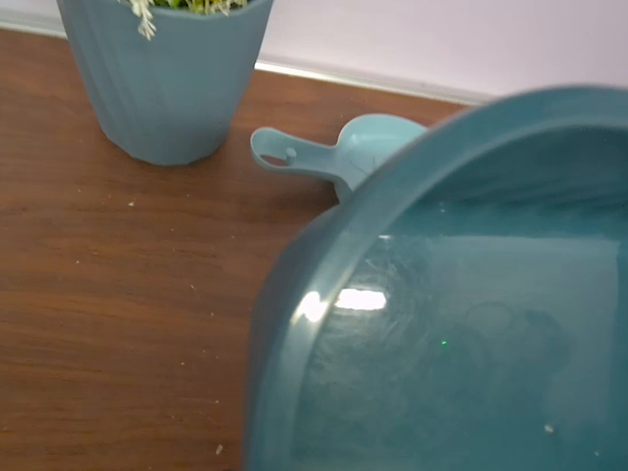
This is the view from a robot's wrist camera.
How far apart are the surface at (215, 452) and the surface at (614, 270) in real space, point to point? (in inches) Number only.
7.5

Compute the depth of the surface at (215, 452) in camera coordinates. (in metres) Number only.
0.205

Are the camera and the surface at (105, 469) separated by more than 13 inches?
Nope.

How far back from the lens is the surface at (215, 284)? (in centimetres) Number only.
25.6

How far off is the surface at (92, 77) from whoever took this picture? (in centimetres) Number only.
23.1

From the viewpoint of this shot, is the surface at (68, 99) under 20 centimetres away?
Nope.

